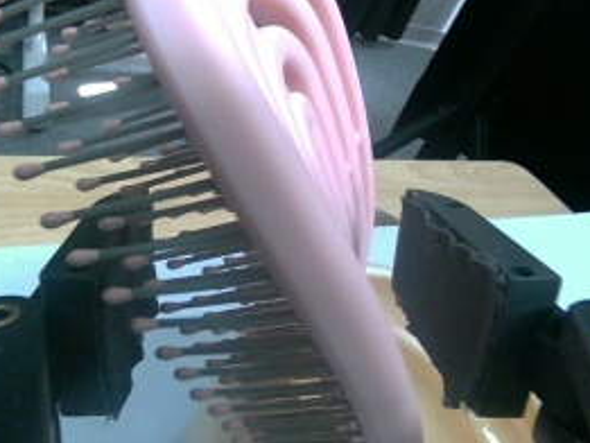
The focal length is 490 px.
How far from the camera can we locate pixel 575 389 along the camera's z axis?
68 mm

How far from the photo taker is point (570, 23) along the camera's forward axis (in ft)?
3.942

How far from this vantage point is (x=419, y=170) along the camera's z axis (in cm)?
47.6

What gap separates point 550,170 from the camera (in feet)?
4.242

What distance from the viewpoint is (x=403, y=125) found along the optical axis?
1452mm

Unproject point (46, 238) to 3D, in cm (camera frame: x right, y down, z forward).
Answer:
(-14.4, 1.0, 26.8)

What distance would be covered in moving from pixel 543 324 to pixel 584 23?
4.403 ft

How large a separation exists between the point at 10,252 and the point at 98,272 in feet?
0.651

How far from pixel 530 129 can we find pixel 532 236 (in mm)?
1013

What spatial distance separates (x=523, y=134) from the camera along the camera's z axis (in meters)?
1.339

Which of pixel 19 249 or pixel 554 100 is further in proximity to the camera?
pixel 554 100

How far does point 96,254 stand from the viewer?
7.5 cm

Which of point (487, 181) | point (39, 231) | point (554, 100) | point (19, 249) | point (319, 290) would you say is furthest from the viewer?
point (554, 100)

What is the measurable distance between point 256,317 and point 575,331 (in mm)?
43

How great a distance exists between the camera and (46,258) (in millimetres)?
238

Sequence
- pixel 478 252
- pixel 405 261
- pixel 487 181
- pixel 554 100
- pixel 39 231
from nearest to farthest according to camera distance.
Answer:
pixel 478 252, pixel 405 261, pixel 39 231, pixel 487 181, pixel 554 100

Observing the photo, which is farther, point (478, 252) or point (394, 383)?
point (478, 252)

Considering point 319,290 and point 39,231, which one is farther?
point 39,231

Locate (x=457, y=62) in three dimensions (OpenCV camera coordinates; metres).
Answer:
(0.420, -0.418, 1.339)

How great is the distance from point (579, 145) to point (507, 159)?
0.188 meters

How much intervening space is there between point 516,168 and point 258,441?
1.765ft

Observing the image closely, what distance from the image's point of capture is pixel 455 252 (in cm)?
9.0

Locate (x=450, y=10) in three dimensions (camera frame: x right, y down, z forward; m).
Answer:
(0.762, -1.049, 2.520)
